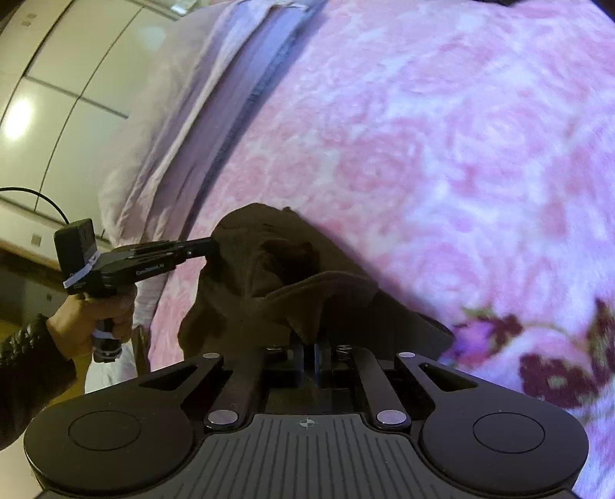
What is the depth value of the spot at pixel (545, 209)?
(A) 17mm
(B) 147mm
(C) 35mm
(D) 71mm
(B)
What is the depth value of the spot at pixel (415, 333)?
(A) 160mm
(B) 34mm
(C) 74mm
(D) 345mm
(A)
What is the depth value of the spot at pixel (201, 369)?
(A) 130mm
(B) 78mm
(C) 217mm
(B)
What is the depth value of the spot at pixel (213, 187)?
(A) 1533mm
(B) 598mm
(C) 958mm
(B)
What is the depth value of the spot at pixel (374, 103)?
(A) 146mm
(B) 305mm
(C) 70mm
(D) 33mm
(B)
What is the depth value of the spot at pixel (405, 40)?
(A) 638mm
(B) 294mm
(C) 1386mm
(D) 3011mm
(B)
